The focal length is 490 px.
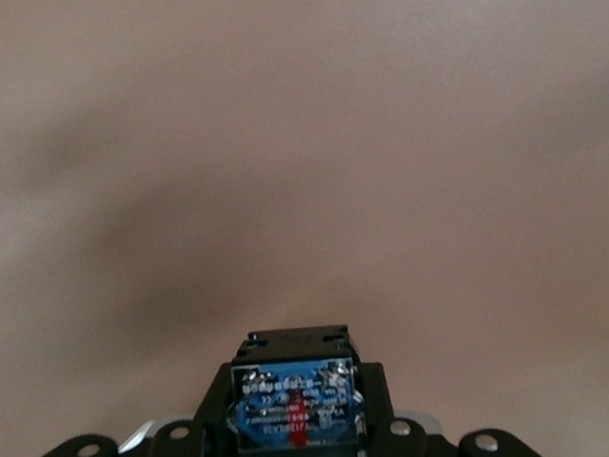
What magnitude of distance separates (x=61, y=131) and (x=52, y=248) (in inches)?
4.70

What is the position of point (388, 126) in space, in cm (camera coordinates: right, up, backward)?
(8.2, 9.8, -46.3)

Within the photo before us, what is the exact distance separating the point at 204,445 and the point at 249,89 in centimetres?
38.9

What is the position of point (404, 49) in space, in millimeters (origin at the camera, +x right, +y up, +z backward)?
(93, 166, -443)

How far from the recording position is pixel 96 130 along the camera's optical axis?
476 mm

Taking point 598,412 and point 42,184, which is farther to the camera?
point 598,412

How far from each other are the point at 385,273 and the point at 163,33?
0.32 m

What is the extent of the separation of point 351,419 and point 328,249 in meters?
0.37

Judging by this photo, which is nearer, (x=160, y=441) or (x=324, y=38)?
(x=160, y=441)

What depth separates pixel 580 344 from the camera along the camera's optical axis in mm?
517

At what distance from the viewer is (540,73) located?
44.2cm

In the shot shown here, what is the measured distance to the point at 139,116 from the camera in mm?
472

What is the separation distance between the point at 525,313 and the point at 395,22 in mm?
328

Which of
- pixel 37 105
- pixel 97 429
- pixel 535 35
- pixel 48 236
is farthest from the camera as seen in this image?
pixel 97 429

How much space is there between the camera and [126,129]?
475 millimetres

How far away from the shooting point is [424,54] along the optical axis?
443mm

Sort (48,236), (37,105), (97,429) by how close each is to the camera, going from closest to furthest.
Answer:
(37,105) → (48,236) → (97,429)

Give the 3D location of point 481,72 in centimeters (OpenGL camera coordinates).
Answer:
(16.7, 14.7, -44.5)

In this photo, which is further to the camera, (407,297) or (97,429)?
(97,429)

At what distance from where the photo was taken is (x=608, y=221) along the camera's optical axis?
0.48 metres

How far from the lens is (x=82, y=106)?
1.543ft

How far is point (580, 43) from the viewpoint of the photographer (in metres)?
0.43

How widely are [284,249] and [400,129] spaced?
0.547ft
